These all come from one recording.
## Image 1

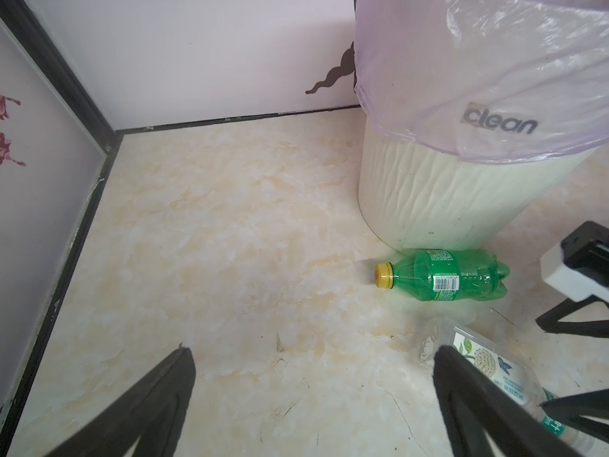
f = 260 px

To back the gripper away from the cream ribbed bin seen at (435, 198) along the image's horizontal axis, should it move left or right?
left
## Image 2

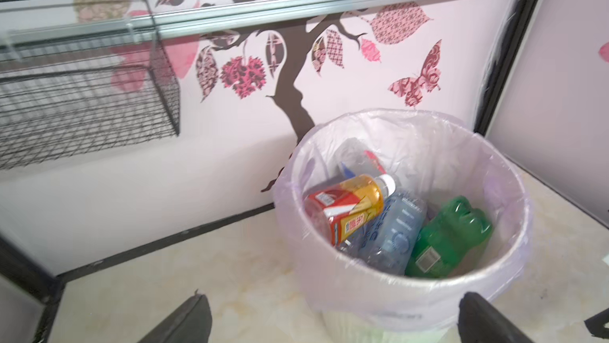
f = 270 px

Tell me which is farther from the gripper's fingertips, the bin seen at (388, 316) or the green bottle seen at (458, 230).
the green bottle
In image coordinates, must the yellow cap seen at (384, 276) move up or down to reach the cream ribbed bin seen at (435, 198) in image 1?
up
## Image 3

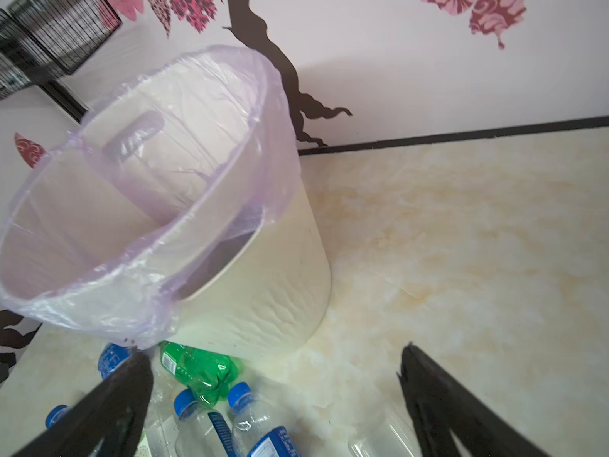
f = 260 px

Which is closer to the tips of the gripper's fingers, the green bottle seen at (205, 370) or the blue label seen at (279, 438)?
the blue label
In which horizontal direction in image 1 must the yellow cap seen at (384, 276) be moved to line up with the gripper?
left
